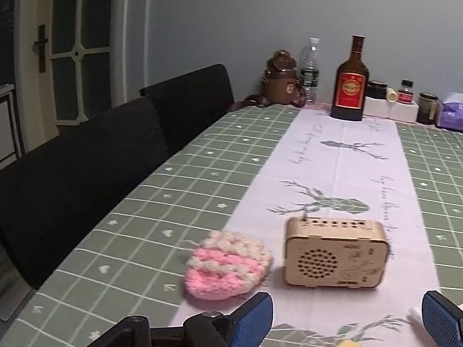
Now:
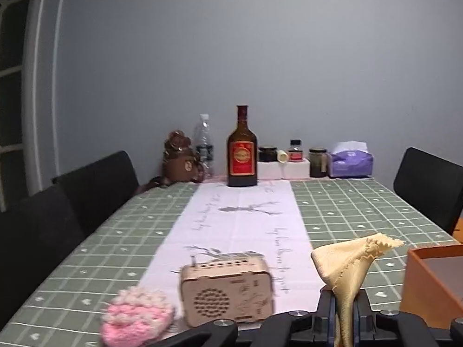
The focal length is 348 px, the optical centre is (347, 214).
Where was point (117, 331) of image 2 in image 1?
[204, 280]
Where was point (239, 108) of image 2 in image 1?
[355, 38]
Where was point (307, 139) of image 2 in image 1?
[419, 83]
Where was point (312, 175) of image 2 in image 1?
[419, 120]
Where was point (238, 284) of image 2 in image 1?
[351, 250]
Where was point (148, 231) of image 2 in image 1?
[242, 156]
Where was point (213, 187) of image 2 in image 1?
[315, 115]
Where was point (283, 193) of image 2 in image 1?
[389, 135]
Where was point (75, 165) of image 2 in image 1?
[166, 72]
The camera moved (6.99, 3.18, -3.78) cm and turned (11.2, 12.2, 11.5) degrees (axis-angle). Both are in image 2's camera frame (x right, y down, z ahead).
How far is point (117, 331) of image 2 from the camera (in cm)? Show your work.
In image 1: (204, 280)
Lens distortion: too large to triangulate
Estimated depth ≈ 31.8 cm
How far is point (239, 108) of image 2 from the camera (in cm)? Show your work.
In image 1: (355, 38)
Lens distortion: too large to triangulate
Estimated depth ≈ 97.9 cm
